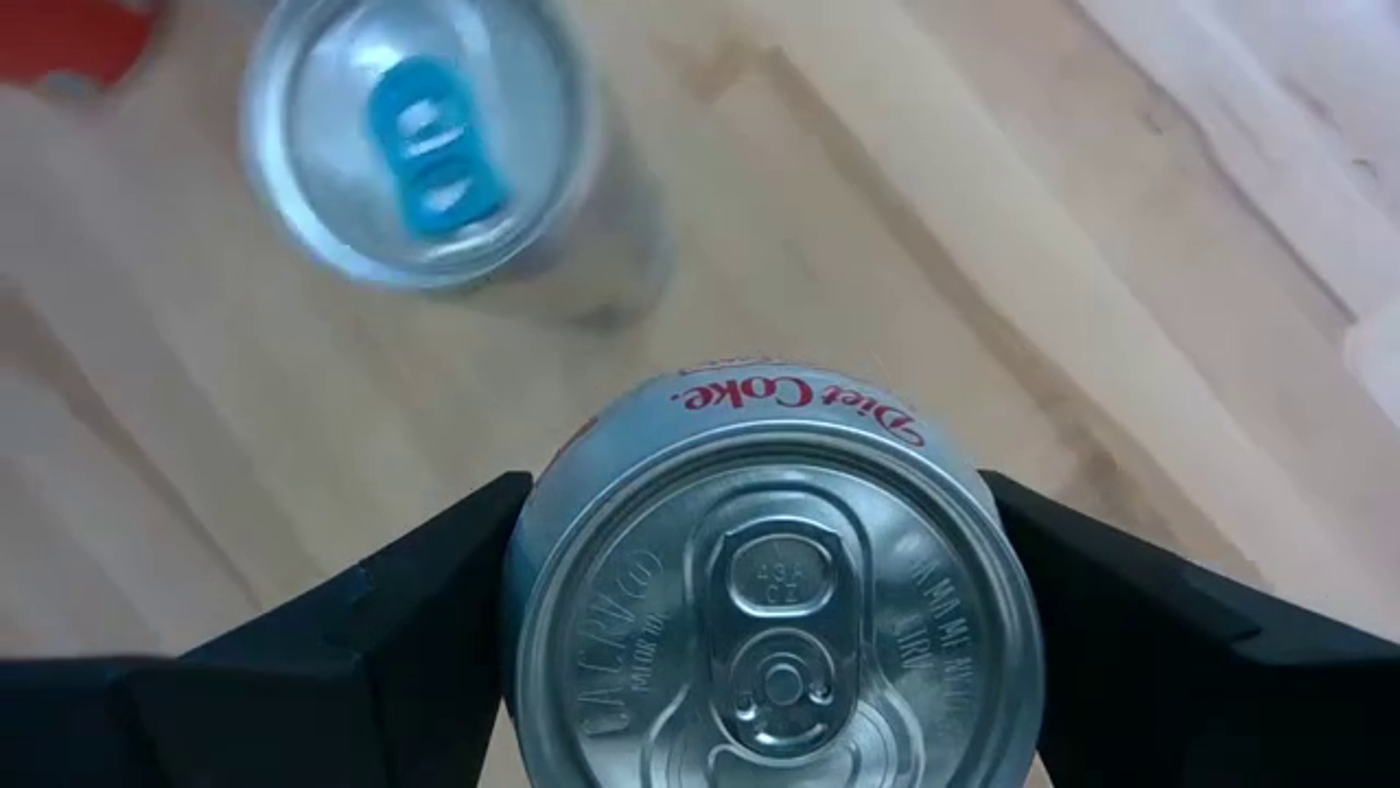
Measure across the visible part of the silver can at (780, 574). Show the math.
True size ≈ 5.7 cm
Opposite edges: (508, 574), (1022, 574)
Apparent size = 1022 - 508 = 514 px
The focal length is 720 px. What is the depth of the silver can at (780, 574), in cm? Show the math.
Depth = focal length * true size / apparent size = 720 * 5.7 / 514 = 8.0 cm
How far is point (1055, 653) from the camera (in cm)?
8.2
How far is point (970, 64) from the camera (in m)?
0.274
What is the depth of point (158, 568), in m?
0.302
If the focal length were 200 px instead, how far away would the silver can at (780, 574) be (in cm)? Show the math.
Depth = focal length * true size / apparent size = 200 * 5.7 / 514 = 2.2 cm
